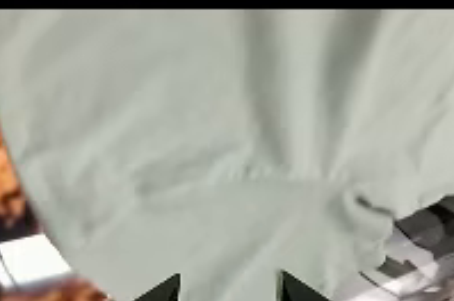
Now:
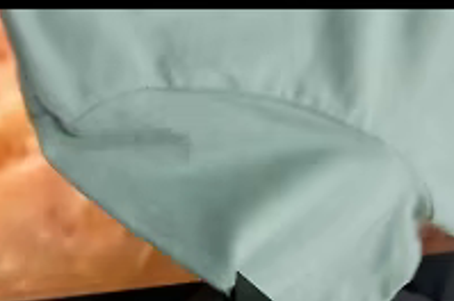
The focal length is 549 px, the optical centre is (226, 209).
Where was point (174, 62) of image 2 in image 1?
[154, 178]
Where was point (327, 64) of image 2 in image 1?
[275, 141]
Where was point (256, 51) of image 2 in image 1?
[216, 151]
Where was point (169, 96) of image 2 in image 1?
[153, 201]
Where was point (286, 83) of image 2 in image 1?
[242, 163]
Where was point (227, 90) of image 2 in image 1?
[196, 182]
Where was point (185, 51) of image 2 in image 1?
[161, 169]
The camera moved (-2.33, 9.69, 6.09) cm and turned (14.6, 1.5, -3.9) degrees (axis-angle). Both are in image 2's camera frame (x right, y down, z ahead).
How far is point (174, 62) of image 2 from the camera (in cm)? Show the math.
Same point in image 1: (154, 178)
Lens distortion: small
Corrected for the turn = (154, 178) rotated by (-14.6, -1.5, 3.9) degrees = (135, 314)
Parallax in y = 314 − 62 = 252 px
Pixels from centre = 314 − 209 = 105 px
Depth = (focal length × move down − pixels from centre × move ahead) ÷ parallax = (549 × 9.69 − 105 × 6.09) ÷ 252 = (5319.81 − 639.45) ÷ 252 = 4680.36 ÷ 252 = 18.6 cm
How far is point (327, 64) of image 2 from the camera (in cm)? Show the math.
Same point in image 1: (275, 141)
Lens distortion: small
Corrected for the turn = (275, 141) rotated by (-14.6, -1.5, 3.9) degrees = (260, 285)
Parallax in y = 285 − 64 = 221 px
Pixels from centre = 285 − 209 = 76 px
Depth = (focal length × move down − pixels from centre × move ahead) ÷ parallax = (549 × 9.69 − 76 × 6.09) ÷ 221 = (5319.81 − 462.84) ÷ 221 = 4856.97 ÷ 221 = 22.0 cm
